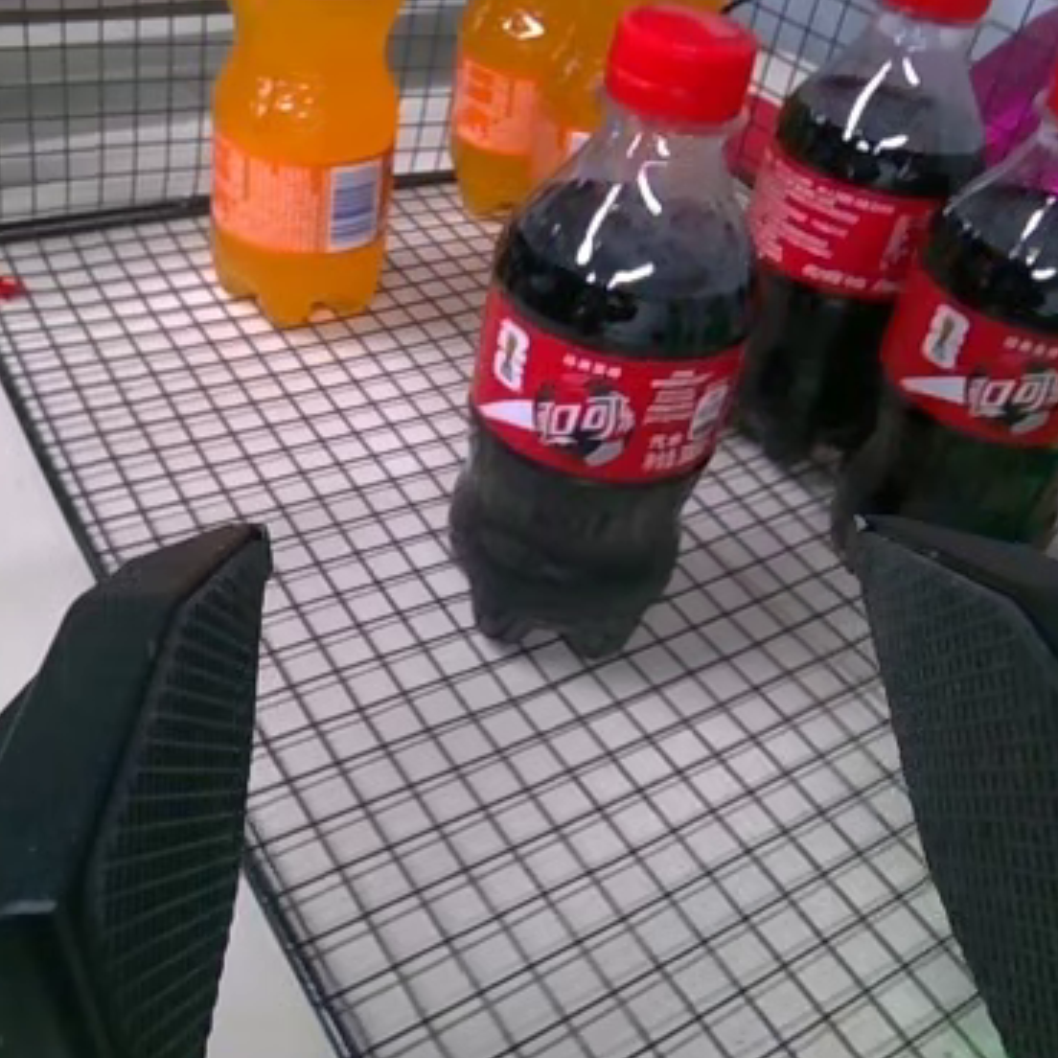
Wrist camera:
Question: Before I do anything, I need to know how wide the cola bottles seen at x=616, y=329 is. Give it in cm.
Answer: Just about 5.9 centimeters.

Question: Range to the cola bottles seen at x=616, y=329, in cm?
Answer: The depth is 24.5 centimeters.

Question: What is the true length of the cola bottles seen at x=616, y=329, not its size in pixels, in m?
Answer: I make the cola bottles seen at x=616, y=329 about 0.151 meters.

